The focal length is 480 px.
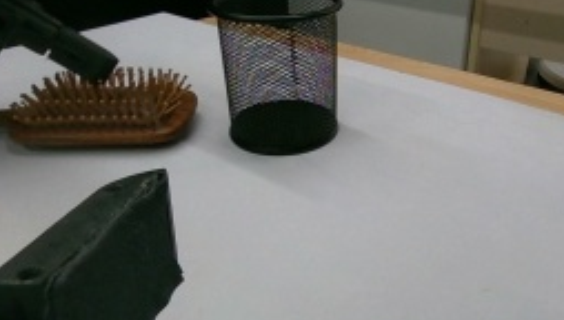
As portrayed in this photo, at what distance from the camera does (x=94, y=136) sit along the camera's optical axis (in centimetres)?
36.2

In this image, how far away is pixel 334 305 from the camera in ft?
0.72

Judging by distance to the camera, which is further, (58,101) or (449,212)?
(58,101)

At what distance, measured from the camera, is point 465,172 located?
0.31m

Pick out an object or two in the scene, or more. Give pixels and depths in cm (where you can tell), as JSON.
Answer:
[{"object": "black mesh cup", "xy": [278, 70]}, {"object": "brown wooden hairbrush", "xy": [109, 116], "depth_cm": 36.7}]

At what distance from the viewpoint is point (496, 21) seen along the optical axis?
1.38m

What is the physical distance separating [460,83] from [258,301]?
354 mm

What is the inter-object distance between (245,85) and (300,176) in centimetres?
7.1

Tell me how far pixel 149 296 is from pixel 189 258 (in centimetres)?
16.9

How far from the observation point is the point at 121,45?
1.936 feet

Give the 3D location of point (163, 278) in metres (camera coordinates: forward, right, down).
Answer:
(0.095, -0.022, 0.023)

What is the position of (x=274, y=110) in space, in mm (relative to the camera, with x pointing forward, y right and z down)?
(326, -4, -33)

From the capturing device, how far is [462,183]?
29.5cm

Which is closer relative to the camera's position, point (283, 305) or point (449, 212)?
point (283, 305)

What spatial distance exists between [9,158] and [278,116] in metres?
0.19

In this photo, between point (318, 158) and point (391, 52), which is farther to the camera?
point (391, 52)

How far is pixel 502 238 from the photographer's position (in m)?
0.25

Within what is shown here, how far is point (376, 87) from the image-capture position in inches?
17.39
